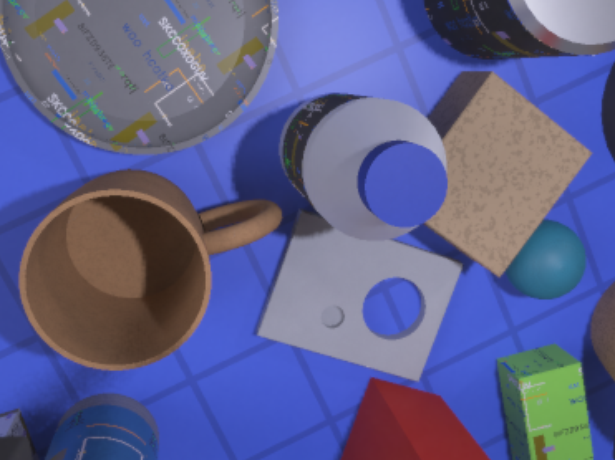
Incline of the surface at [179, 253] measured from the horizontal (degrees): 0
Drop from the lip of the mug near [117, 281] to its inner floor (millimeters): 87
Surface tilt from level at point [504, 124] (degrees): 0
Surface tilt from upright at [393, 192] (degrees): 90
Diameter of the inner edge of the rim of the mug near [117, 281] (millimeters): 70
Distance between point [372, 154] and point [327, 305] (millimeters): 153
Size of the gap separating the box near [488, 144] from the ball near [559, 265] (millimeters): 4
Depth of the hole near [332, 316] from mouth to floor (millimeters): 5
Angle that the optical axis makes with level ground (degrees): 76
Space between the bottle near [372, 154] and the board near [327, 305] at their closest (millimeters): 7
